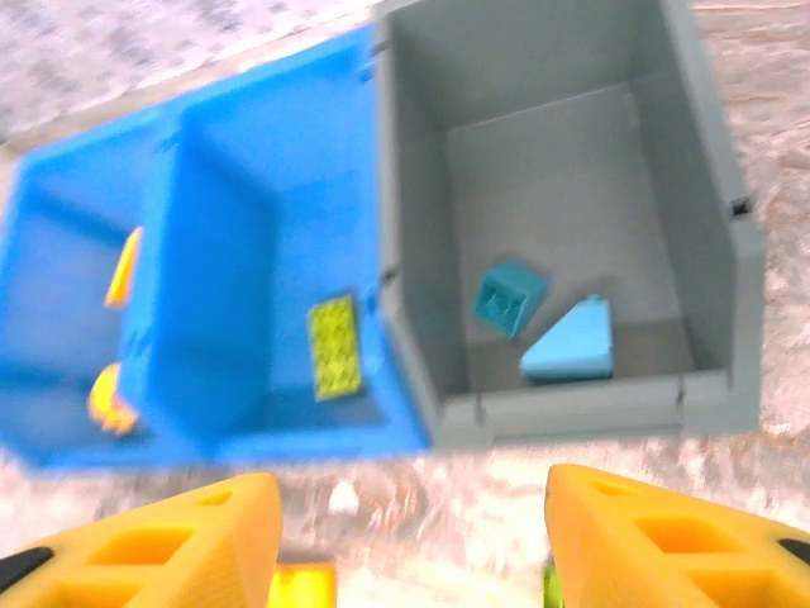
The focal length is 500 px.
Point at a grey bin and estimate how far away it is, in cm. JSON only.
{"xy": [554, 138], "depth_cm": 34.3}
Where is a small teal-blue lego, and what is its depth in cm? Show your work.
Location: (575, 351)
Edges: (537, 340), (611, 337)
Size in the image = √((611 − 537)² + (340 − 337)²) = 74 px
Real size ≈ 3.9 cm
Distance = focal length × real size ÷ size in the image = 500 × 3.9 ÷ 74 = 26.4 cm
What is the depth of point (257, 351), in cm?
36.0
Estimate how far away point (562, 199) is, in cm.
32.8
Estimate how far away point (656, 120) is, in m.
0.282
